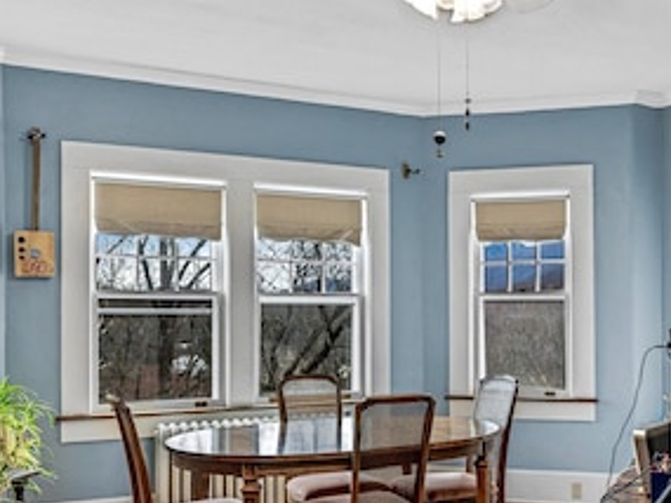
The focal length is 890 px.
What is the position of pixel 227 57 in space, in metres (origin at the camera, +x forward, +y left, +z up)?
(5.13, 0.57, 1.05)

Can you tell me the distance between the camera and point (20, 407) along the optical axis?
4.41 metres

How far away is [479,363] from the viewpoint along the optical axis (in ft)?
19.2

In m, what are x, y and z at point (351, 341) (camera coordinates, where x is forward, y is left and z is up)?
(5.86, -0.12, -0.60)

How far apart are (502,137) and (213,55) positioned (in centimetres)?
194

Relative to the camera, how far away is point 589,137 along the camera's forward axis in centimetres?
566

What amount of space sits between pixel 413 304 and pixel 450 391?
636 millimetres

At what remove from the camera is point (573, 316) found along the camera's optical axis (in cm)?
559

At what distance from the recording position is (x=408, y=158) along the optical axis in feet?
19.7

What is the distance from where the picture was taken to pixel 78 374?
17.0 feet

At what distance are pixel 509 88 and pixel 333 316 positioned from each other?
1.83 m

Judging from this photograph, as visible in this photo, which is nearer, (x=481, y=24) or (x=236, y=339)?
(x=481, y=24)

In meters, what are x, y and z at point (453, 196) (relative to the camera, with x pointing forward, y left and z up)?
(5.94, -0.79, 0.37)

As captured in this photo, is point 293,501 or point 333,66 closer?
point 293,501

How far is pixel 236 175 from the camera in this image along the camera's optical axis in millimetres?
5585

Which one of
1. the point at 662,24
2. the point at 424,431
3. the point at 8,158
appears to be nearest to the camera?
the point at 424,431

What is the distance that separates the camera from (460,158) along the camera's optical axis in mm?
5957

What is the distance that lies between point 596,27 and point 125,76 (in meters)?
2.65

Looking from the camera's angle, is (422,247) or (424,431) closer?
(424,431)

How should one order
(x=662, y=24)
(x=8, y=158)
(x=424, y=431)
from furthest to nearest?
(x=8, y=158) → (x=662, y=24) → (x=424, y=431)

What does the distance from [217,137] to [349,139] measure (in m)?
0.85

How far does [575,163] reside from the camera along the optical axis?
567 cm

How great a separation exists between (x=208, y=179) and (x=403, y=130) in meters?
1.35
